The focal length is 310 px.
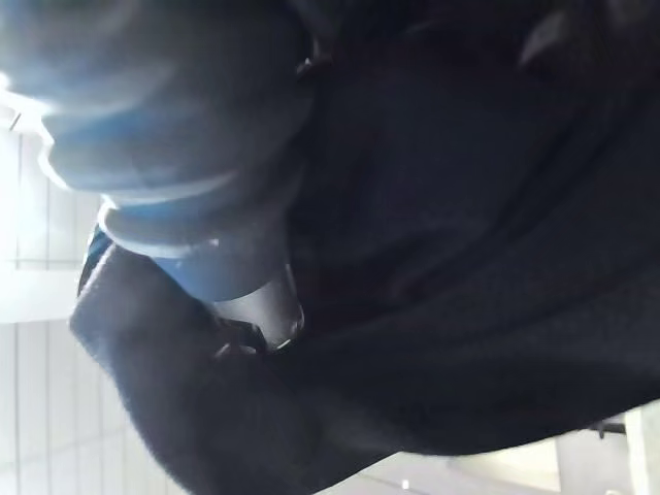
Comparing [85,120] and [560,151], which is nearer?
[85,120]

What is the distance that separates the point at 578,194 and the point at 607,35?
26 millimetres

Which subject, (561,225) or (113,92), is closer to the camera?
(113,92)

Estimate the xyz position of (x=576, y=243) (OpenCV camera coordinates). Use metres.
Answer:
(0.047, -0.003, 0.057)

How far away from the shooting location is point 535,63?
0.054m

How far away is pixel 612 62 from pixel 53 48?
0.077 metres

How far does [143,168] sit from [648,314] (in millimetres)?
83

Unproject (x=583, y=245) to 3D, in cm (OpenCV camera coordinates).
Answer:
(4.8, -0.2, 5.7)

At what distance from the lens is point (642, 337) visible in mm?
57

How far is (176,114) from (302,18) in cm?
4.6

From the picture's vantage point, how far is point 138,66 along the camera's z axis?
2.6cm

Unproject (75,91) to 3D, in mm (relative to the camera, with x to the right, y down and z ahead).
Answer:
(-22, -15, 27)

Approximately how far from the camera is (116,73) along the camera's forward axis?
1.03 inches

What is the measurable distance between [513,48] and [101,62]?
0.061m

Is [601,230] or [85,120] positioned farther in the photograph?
[601,230]

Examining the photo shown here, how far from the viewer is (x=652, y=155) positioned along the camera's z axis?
52 mm

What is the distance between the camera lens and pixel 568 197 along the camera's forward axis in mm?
57

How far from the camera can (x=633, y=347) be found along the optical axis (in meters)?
0.058

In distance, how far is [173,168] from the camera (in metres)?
0.033

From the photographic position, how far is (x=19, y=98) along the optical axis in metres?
0.029
